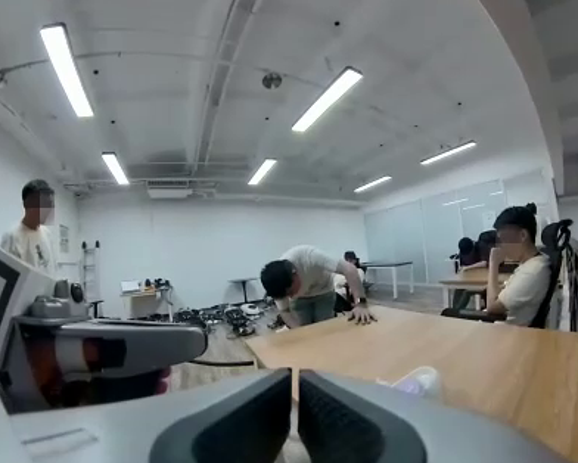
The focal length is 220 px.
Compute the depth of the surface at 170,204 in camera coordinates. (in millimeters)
It's about 5054 mm away.

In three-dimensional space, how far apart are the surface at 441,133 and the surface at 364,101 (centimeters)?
I get 239.0 cm.

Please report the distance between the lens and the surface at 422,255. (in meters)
It's roughly 5.217 m from the lens.

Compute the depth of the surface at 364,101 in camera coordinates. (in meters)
Around 3.558 m.

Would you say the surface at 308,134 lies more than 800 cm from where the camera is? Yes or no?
no

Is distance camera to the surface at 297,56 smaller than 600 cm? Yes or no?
yes

